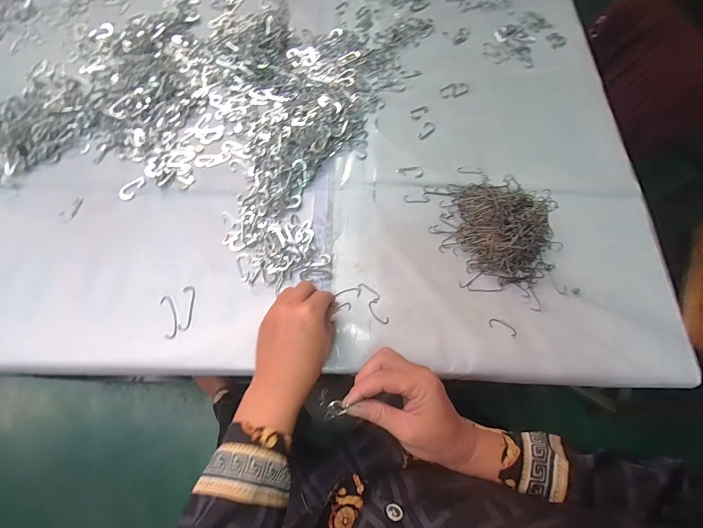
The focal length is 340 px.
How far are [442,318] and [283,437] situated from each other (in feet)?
0.76

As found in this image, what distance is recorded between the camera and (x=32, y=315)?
395mm

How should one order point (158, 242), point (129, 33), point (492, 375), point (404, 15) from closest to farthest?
point (492, 375), point (158, 242), point (129, 33), point (404, 15)

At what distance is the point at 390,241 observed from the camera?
45.9cm

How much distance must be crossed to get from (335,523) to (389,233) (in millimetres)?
335

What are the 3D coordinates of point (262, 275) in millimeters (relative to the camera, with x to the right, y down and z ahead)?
(-113, 15, 429)

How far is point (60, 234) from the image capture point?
44.4 cm

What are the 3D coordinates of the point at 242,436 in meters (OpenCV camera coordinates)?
(-0.088, 0.139, 0.275)

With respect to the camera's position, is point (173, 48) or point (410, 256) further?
point (173, 48)

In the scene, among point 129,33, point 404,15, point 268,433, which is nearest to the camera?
point 268,433

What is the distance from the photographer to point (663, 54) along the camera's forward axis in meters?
0.56

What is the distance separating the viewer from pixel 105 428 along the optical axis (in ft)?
3.77

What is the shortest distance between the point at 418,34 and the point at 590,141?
1.133 feet

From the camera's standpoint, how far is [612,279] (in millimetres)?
462

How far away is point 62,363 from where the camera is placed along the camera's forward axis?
1.233 ft

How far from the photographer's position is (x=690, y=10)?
0.51m

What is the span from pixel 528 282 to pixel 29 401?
153.3cm

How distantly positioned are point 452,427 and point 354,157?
37.4 cm

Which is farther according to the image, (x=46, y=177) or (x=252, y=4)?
(x=252, y=4)

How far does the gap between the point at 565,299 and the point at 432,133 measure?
0.31m

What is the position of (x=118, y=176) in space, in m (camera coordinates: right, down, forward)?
(-0.327, -0.122, 0.478)

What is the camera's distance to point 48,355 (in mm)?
378

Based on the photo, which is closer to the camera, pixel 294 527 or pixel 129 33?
pixel 294 527
